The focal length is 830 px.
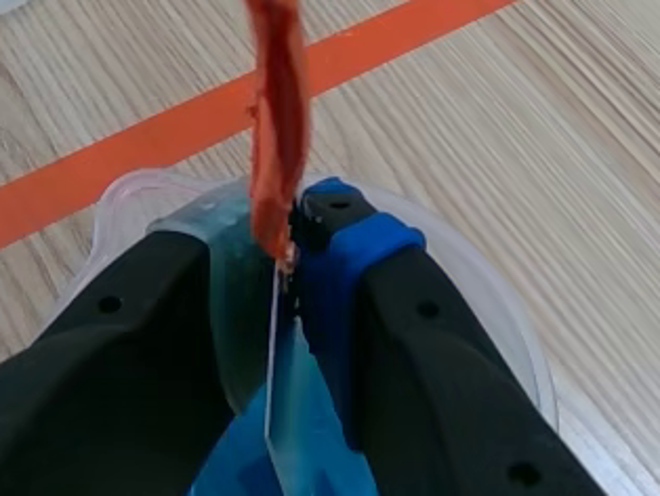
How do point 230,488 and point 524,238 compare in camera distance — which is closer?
point 230,488

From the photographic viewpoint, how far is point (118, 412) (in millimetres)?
89

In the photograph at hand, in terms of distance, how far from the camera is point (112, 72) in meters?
0.280

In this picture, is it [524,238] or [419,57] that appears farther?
[419,57]

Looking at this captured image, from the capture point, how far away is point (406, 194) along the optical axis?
26.8 centimetres

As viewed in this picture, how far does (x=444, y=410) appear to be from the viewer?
76mm

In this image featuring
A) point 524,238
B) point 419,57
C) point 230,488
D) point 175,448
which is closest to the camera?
point 175,448

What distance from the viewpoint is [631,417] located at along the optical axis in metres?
0.240

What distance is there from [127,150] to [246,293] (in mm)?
165

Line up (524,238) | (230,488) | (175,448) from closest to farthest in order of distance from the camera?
(175,448) < (230,488) < (524,238)

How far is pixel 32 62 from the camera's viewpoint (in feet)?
0.917

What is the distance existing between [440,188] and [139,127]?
0.101 meters

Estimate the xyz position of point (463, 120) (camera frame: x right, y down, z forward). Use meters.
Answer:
(0.046, -0.044, 0.282)

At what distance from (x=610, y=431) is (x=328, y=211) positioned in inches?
6.41

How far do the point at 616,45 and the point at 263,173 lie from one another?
0.814 ft

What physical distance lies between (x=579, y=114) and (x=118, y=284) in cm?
22.7

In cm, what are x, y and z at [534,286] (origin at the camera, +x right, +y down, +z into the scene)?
(6.4, 1.2, 25.7)

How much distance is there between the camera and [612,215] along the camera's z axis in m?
0.270

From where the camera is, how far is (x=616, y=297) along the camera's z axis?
257 mm

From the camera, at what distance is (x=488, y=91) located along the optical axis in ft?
0.946

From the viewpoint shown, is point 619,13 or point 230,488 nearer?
point 230,488

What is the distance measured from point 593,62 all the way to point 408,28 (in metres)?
0.070

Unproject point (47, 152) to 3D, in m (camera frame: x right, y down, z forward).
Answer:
(-0.090, -0.031, 0.264)
